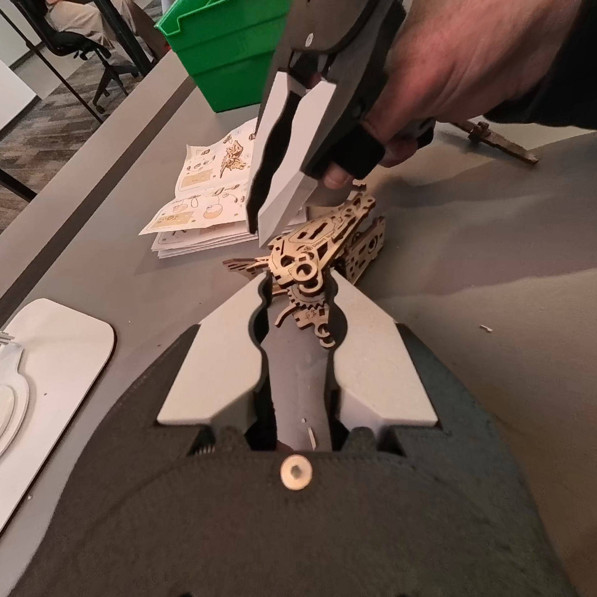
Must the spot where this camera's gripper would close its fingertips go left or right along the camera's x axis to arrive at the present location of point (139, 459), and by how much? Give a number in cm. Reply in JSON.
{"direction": "left", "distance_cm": 3.5}

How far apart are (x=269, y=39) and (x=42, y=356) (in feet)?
1.358

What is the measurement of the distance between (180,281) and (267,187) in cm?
13.0

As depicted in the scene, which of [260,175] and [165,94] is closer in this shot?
[260,175]

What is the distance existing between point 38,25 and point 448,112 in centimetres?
335.6

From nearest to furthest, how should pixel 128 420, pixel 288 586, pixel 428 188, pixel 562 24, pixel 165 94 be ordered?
pixel 288 586
pixel 128 420
pixel 562 24
pixel 428 188
pixel 165 94

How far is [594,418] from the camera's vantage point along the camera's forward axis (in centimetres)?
12.5

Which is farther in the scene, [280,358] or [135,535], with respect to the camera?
[280,358]

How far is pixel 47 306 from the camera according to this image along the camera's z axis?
0.278 meters

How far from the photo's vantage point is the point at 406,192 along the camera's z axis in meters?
0.218

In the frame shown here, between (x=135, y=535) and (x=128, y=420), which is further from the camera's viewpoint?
(x=128, y=420)

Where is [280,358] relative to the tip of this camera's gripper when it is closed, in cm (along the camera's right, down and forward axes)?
(-1.3, 5.9, 3.2)

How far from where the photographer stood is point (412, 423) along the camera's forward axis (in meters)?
0.062

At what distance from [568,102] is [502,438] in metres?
0.190

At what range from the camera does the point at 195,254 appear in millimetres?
256

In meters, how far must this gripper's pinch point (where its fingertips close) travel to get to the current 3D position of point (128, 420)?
0.109

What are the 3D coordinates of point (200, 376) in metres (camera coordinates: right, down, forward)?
(-0.029, 0.023, 0.073)

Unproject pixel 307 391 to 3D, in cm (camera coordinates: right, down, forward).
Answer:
(0.6, 6.2, 16.8)

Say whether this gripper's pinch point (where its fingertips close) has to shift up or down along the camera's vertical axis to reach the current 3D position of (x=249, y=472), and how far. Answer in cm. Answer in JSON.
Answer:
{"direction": "down", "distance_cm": 5.0}

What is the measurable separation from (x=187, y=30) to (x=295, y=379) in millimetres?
399

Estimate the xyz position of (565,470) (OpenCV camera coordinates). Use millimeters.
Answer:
(127, 82, 120)

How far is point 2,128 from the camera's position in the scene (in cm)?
300.4

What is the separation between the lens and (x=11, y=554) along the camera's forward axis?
6.83 inches

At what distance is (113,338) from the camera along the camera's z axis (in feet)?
0.759

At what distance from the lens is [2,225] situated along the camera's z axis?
1985mm

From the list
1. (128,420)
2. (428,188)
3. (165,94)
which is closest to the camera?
(128,420)

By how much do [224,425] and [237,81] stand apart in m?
0.420
